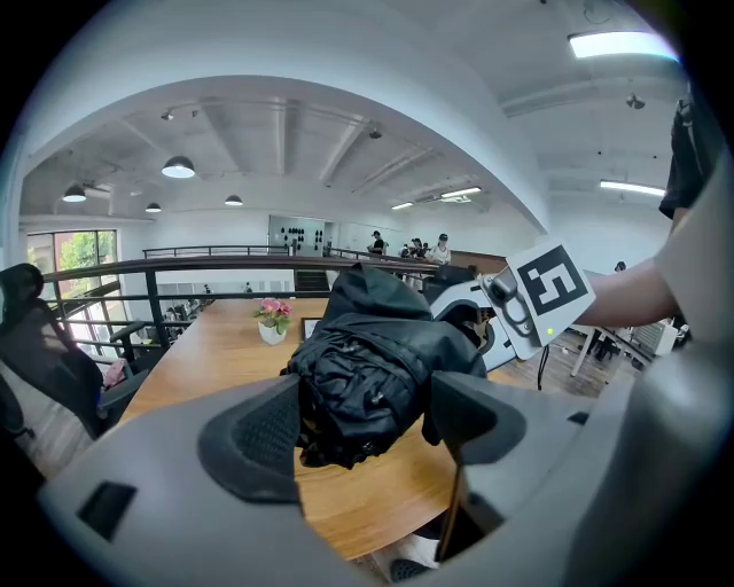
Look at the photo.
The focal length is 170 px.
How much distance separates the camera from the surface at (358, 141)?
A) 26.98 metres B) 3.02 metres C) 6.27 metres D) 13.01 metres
B) 3.02 metres

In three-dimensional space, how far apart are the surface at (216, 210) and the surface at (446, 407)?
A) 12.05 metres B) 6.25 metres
B) 6.25 metres

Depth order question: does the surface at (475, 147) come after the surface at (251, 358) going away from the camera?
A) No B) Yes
B) Yes

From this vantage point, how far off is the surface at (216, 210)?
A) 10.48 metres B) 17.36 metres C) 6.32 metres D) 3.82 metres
D) 3.82 metres

